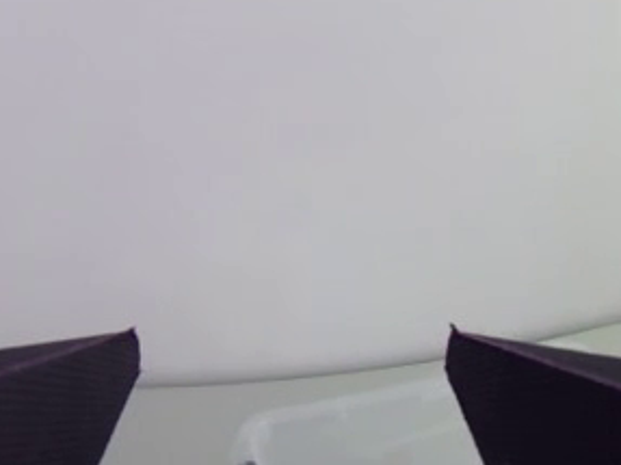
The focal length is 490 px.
> What's the as-the-crow-flies distance from the surface at (100, 299) to the surface at (70, 63)? Reply in plain English.
The straight-line distance between the surface at (100, 299) and the surface at (70, 63) is 259 mm.
> Compute the norm of the vector from the surface at (548, 219) to the surface at (533, 414). Reply in plain English.
The real-world distance between the surface at (548, 219) and the surface at (533, 414) is approximately 608 mm.
> Please report the distance between the lens and the surface at (559, 295). Reply in plain English.
In this image, the depth of the surface at (559, 295) is roughly 665 mm.
> Please report the distance between the lens and the surface at (100, 299). Reply in plain English.
The camera sees the surface at (100, 299) at a depth of 512 mm.
> Given the surface at (44, 18) and the surface at (533, 414), return the one closer to the camera. Reply in plain English.
The surface at (44, 18) and the surface at (533, 414) differ in depth, and the closer of them is the surface at (533, 414).
> Give the 3D distance separating the surface at (559, 295) and the surface at (223, 262). Reply in plain English.
From the surface at (559, 295) to the surface at (223, 262) it is 490 mm.
